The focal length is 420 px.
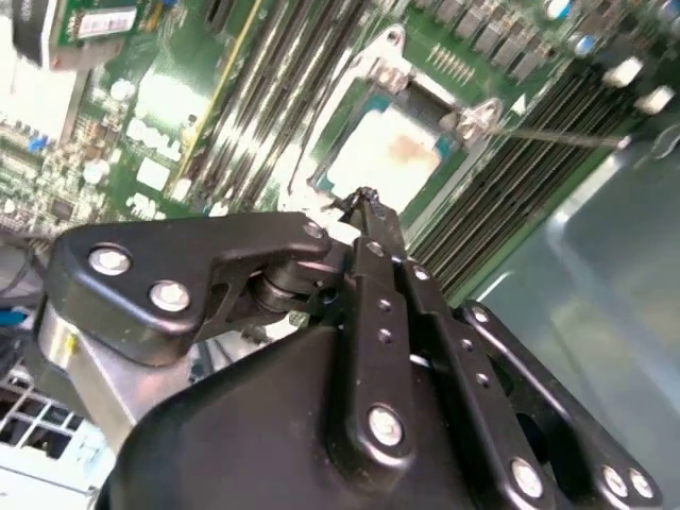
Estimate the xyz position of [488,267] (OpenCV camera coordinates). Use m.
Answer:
(0.085, 0.009, 0.238)

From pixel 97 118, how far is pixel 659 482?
261 mm

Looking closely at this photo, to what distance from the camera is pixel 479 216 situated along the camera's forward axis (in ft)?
0.73

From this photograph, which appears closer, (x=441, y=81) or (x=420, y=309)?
(x=420, y=309)

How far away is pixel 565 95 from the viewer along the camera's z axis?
18.9 centimetres

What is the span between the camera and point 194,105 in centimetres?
19.6

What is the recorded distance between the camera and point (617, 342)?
159 mm

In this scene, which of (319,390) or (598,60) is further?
(598,60)

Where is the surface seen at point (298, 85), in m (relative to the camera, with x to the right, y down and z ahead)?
(-0.018, -0.075, 0.188)

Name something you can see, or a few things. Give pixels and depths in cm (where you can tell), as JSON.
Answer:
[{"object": "thin steel lever wire", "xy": [553, 136]}, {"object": "cpu", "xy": [395, 148], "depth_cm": 19.7}]

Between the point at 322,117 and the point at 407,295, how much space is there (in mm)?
111

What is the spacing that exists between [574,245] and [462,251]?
0.06 m

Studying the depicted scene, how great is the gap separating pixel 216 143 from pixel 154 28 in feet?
0.18

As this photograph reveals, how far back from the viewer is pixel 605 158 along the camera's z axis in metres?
0.21

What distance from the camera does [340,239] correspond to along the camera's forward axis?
0.15 metres

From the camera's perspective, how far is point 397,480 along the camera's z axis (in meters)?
0.06

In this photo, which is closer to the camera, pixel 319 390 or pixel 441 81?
pixel 319 390

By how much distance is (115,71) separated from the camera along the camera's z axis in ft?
0.62
